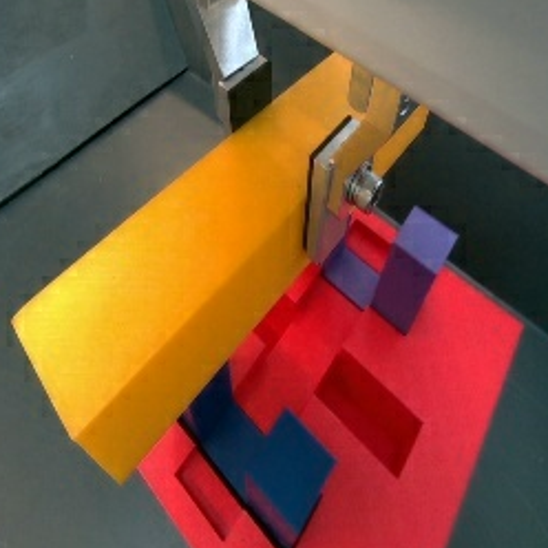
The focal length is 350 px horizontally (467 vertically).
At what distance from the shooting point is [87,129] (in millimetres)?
408

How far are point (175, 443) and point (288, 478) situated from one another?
8.7cm

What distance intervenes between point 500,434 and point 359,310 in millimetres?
135

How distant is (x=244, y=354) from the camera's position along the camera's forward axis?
0.777ft

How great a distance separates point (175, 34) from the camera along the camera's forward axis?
47.2 centimetres

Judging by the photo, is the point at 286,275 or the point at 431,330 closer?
the point at 286,275

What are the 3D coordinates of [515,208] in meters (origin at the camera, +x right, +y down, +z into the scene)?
(0.201, -0.041, 0.289)

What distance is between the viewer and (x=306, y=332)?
10.15 inches

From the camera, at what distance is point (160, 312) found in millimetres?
95

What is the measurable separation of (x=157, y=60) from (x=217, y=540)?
44.1cm

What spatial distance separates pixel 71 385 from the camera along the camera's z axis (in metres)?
0.08

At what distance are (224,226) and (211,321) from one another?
23 mm

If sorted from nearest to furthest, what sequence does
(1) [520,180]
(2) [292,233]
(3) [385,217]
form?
(2) [292,233] < (1) [520,180] < (3) [385,217]

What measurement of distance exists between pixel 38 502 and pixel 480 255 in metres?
0.39

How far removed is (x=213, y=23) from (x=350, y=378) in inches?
7.82

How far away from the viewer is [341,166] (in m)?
0.10

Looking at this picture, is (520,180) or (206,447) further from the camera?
(520,180)

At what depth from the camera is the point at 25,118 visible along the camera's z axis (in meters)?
0.37

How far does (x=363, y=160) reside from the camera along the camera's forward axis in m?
0.11

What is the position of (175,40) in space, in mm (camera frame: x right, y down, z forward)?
(-136, -242, 472)

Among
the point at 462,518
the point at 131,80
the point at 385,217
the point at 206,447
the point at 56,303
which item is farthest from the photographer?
the point at 131,80

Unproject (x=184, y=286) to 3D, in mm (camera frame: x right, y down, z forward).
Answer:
(-26, 3, 99)

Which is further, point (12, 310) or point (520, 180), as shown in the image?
point (12, 310)
